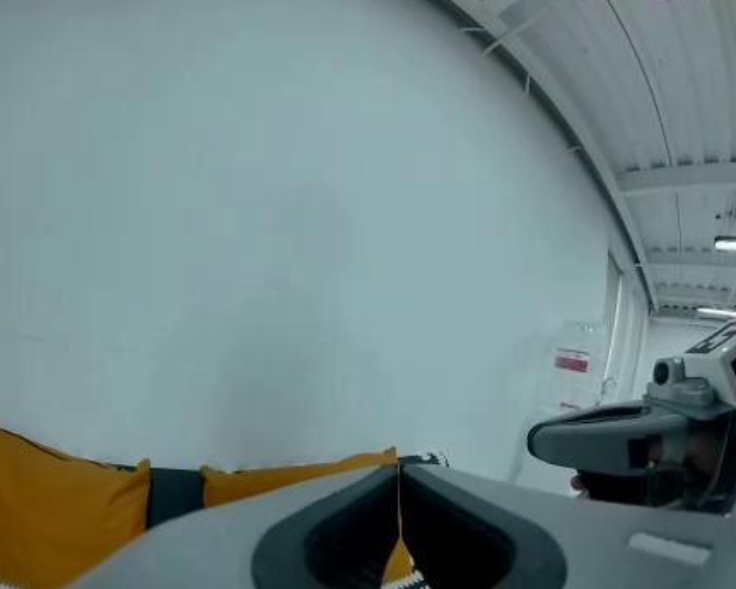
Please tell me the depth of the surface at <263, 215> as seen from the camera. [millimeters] About 664 millimeters
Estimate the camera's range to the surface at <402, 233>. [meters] About 0.846 meters
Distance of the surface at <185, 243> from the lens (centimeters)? About 57.8 centimeters
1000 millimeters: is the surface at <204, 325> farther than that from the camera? No
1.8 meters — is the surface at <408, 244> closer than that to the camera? Yes
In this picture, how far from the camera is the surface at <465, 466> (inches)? About 37.2 inches
